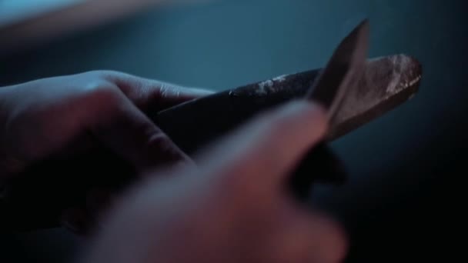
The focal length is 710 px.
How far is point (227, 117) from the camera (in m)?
0.51
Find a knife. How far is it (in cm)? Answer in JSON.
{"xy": [332, 102], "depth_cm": 44.2}
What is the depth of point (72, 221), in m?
0.53
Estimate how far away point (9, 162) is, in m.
0.54
